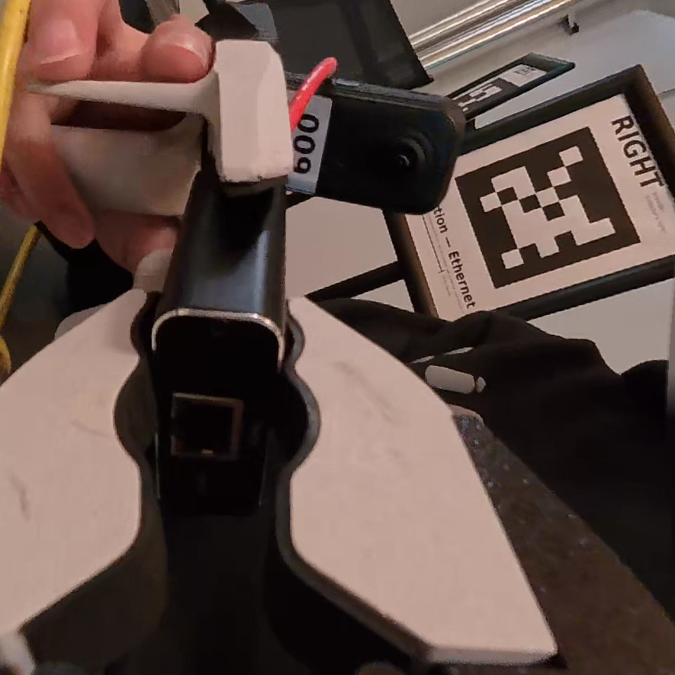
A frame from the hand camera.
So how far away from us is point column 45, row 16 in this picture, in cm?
Around 15.0 cm.
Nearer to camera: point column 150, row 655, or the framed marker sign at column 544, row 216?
Point column 150, row 655.
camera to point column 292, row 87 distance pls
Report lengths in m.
Around 0.240 m.
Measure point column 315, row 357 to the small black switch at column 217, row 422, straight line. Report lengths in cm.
Around 2.2 cm.
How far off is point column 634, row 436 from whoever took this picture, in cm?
Around 45.5 cm.
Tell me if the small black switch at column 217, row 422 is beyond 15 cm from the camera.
No.
